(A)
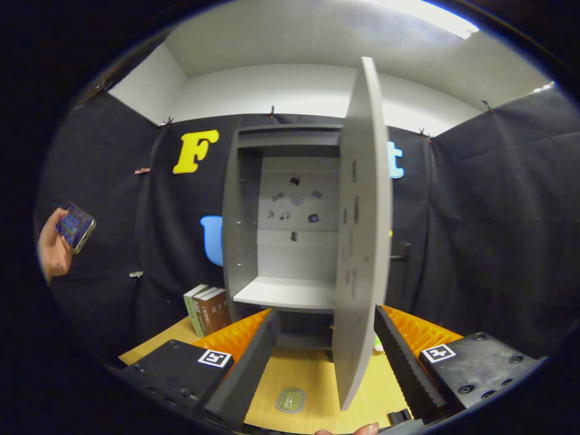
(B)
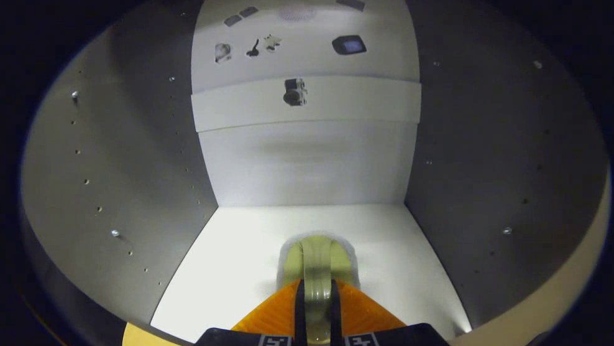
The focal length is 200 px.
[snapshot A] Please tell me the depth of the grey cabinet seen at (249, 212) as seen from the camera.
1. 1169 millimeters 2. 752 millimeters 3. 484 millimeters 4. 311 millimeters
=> 2. 752 millimeters
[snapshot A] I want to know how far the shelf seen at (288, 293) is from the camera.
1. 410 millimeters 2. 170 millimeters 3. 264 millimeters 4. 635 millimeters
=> 4. 635 millimeters
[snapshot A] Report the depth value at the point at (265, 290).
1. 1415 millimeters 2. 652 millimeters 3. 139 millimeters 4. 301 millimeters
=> 2. 652 millimeters
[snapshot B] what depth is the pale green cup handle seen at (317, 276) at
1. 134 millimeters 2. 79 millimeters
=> 1. 134 millimeters
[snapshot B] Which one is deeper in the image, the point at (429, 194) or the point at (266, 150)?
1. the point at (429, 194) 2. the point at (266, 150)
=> 2. the point at (266, 150)
